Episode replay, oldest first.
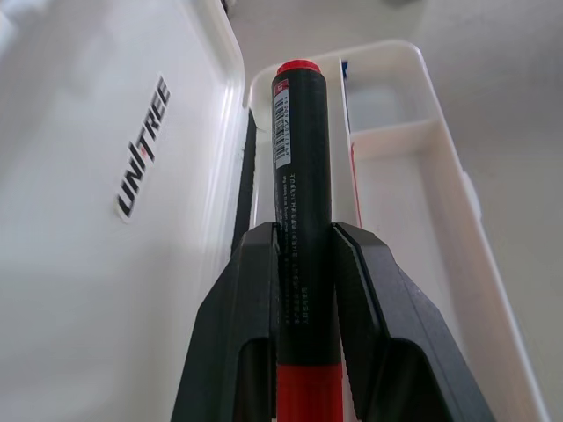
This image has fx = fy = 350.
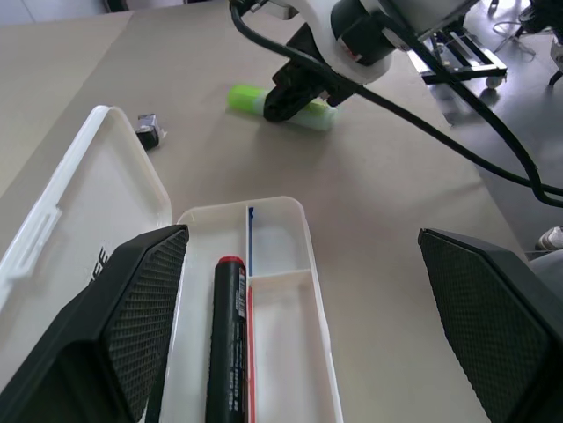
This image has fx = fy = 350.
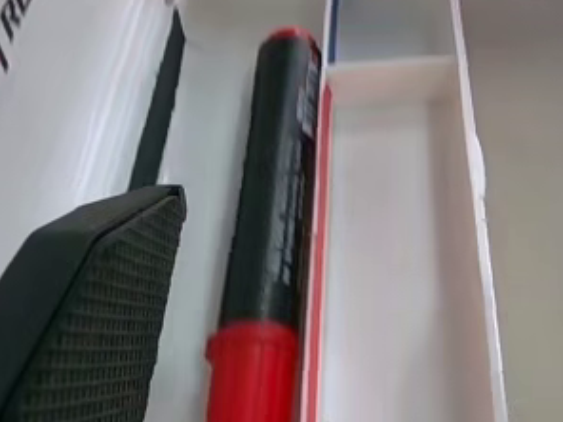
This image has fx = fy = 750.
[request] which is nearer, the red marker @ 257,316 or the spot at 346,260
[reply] the red marker @ 257,316
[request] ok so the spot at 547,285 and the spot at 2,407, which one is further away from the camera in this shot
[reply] the spot at 547,285
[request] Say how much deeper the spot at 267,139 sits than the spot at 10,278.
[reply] ~9.7 cm
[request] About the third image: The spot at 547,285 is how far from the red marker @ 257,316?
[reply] ~6.1 cm
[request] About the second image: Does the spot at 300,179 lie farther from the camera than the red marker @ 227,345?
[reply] yes
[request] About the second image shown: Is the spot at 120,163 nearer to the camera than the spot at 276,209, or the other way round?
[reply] the spot at 120,163
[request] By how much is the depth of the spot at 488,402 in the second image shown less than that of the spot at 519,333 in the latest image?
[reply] 8.1 cm
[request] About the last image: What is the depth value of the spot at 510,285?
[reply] ~15.7 cm
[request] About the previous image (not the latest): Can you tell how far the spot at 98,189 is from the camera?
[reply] ~14.9 cm
